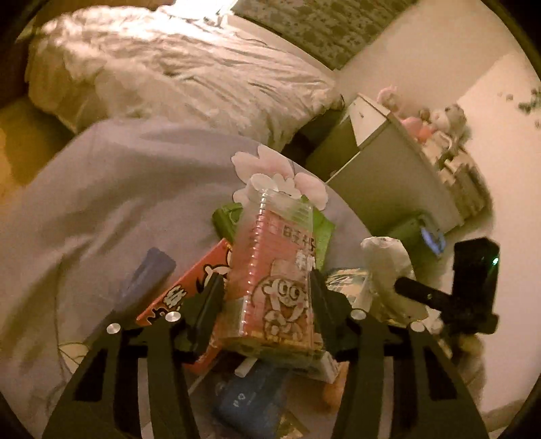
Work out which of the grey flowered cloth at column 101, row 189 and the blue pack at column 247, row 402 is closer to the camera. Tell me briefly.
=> The blue pack is closer.
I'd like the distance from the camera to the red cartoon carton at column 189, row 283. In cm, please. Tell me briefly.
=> Roughly 12.0 centimetres.
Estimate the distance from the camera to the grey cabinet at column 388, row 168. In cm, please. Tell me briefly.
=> Maybe 63.2 centimetres.
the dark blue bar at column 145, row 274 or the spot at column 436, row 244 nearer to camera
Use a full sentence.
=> Pretty sure it's the dark blue bar at column 145, row 274.
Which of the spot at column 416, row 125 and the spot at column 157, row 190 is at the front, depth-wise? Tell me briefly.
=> The spot at column 157, row 190, I think.
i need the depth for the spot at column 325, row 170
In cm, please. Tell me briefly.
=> About 137.6 centimetres.
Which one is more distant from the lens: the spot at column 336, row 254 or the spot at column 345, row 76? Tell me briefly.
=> The spot at column 345, row 76 lies farther out.
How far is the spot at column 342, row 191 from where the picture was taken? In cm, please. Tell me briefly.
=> That's 76.8 centimetres.
